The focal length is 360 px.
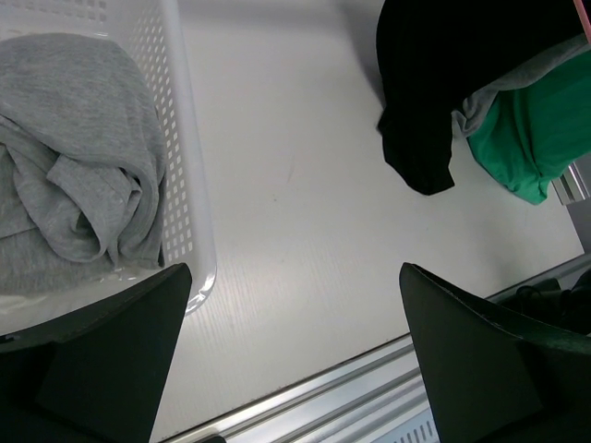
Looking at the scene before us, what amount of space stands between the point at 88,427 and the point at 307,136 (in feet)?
1.422

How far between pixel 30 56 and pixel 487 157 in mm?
642

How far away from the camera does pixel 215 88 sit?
0.433m

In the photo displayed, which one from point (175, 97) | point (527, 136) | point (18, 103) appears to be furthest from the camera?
point (527, 136)

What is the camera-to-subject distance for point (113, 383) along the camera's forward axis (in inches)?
3.50

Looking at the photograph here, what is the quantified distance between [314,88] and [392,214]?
20.8 centimetres

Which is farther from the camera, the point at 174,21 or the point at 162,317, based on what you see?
the point at 174,21

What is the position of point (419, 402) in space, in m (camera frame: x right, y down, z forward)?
(0.152, 0.219, 0.448)

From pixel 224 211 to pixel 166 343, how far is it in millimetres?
284

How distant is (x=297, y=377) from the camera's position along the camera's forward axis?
0.389 meters

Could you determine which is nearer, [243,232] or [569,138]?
[243,232]

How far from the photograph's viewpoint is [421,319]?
0.409ft

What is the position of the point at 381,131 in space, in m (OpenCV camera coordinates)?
(0.125, -0.143, 0.539)

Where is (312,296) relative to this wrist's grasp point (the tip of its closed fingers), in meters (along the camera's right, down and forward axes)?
(0.019, 0.063, 0.272)

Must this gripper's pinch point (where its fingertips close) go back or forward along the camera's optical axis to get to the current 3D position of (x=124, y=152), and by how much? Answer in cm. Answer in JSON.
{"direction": "forward", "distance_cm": 12.3}

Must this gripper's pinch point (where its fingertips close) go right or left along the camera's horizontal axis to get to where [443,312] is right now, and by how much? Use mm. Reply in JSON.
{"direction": "right", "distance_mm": 44}

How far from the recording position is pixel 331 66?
0.528m

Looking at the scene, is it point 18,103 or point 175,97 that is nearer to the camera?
point 18,103

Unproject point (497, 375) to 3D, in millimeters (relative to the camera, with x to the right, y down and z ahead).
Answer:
(43, 32, 77)

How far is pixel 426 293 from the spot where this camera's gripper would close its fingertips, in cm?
5.3

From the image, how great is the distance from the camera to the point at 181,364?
34.2 centimetres

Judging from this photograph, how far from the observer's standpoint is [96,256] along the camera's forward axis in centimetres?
28.0

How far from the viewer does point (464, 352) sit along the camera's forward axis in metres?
0.092

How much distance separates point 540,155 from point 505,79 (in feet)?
0.520

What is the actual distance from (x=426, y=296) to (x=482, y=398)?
40 mm

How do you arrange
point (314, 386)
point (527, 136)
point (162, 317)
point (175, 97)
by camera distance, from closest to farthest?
1. point (162, 317)
2. point (175, 97)
3. point (314, 386)
4. point (527, 136)

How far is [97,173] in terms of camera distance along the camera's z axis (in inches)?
10.49
